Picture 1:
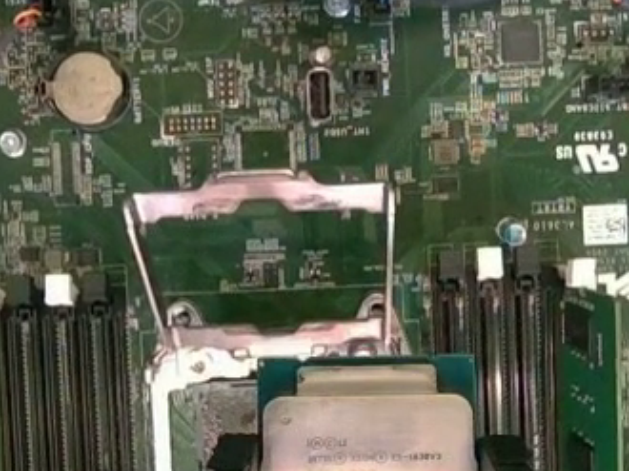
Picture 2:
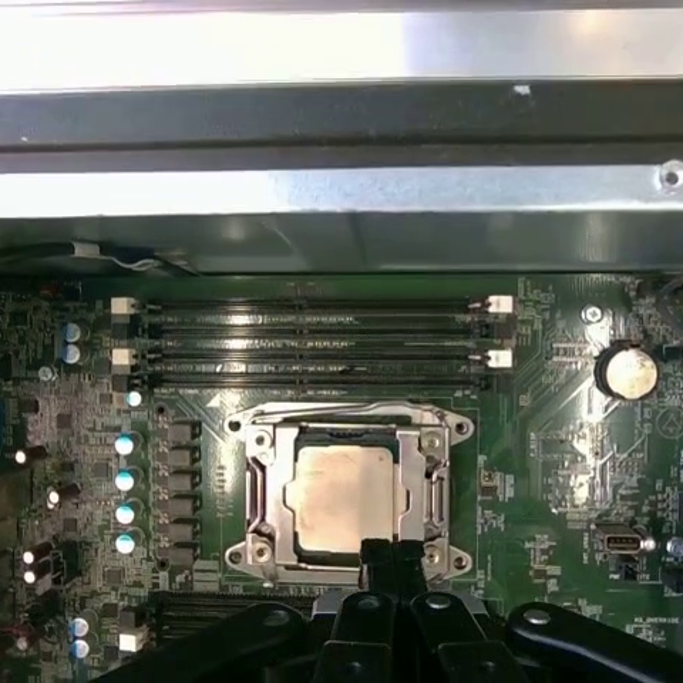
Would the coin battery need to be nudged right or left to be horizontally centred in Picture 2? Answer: Left
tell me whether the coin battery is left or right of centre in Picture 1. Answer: Left
